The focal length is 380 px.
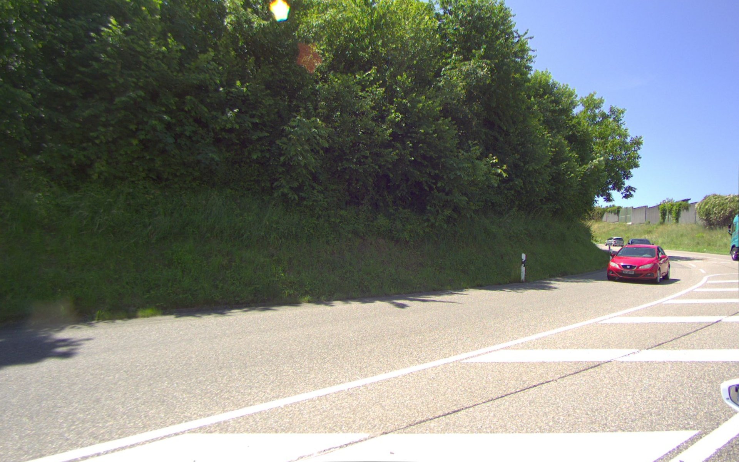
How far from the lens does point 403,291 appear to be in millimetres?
10288

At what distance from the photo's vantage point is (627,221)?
76911 millimetres

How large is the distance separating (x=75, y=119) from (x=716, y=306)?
15400 mm

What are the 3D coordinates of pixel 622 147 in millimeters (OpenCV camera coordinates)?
(23131, -7636, 35014)

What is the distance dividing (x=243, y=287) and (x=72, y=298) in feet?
10.0

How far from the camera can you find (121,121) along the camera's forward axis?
929 centimetres

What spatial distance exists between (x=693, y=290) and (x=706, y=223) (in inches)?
2211

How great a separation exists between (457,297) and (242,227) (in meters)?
5.75

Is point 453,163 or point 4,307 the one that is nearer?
point 4,307

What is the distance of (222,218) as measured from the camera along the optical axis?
962 centimetres

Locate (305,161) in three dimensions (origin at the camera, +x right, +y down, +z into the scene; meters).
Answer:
(-1.94, -2.01, 10.90)

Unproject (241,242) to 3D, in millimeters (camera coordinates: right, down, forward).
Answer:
(-3364, 221, 9739)

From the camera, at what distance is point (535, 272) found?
15.7 m

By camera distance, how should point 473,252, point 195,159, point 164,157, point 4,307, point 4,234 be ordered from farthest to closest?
point 473,252 → point 195,159 → point 164,157 → point 4,234 → point 4,307

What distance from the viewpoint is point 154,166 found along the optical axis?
1006cm

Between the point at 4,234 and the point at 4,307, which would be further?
the point at 4,234

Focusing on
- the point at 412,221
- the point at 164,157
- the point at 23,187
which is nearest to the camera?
the point at 23,187

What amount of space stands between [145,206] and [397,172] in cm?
828

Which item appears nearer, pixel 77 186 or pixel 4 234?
pixel 4 234

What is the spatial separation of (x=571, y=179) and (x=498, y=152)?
7.04m

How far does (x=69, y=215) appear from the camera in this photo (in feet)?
25.9

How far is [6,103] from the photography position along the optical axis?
7.90 metres

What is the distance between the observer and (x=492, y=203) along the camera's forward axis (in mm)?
19055
